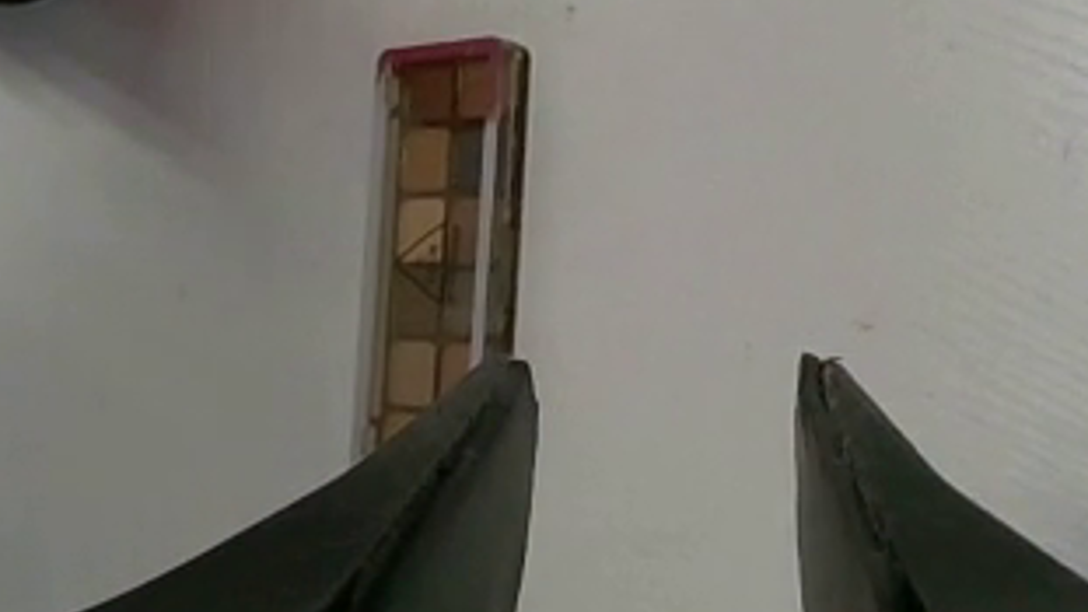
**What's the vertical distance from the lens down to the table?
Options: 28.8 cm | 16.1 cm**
28.8 cm

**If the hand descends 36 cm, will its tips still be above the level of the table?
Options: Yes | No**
No

